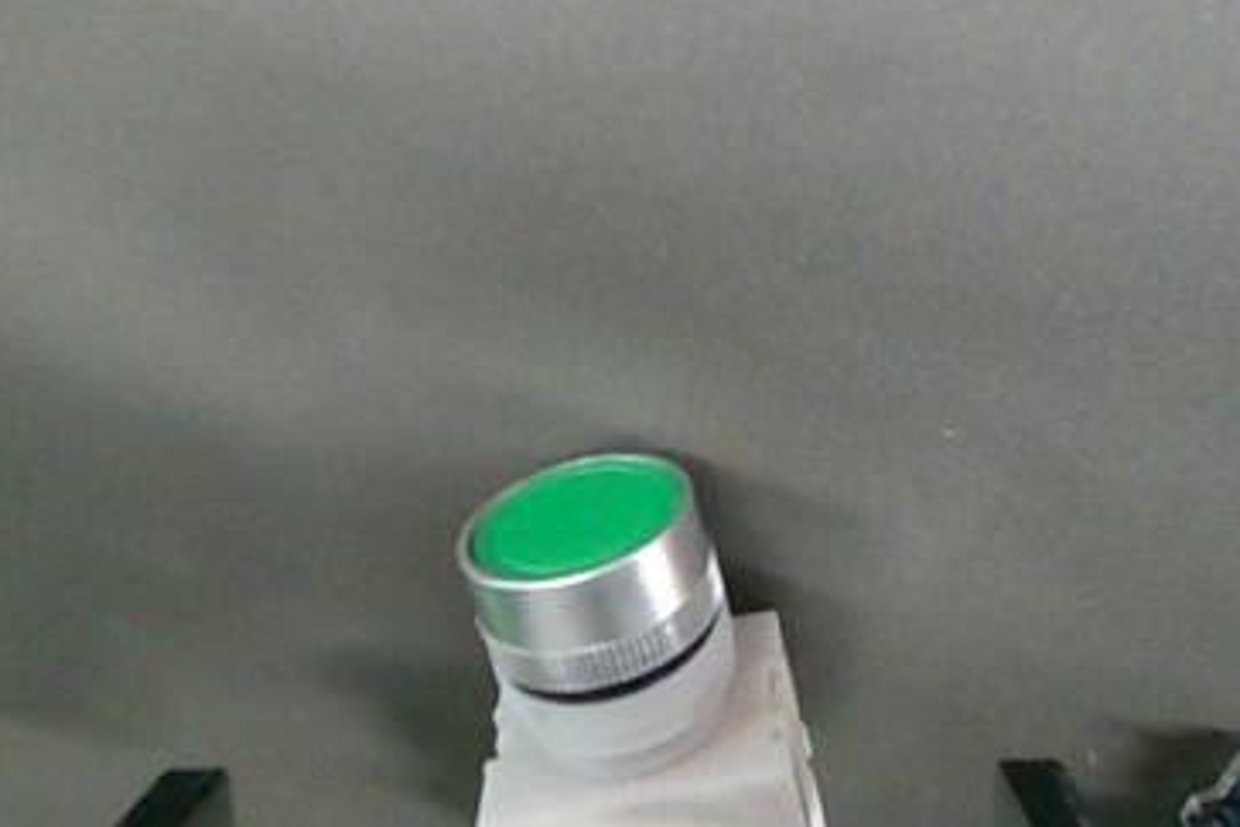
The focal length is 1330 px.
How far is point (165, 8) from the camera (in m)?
0.135
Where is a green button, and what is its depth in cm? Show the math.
Pixel: (582, 510)
Edges: (473, 550), (681, 481)
Size in the image = √((681 - 473)² + (550 - 481)²) = 219 px
Physical size ≈ 2.4 cm
Distance from the camera = focal length × physical size / size in the image = 1330 × 2.4 / 219 = 14.6 cm
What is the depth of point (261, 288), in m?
0.149
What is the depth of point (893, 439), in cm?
15.9
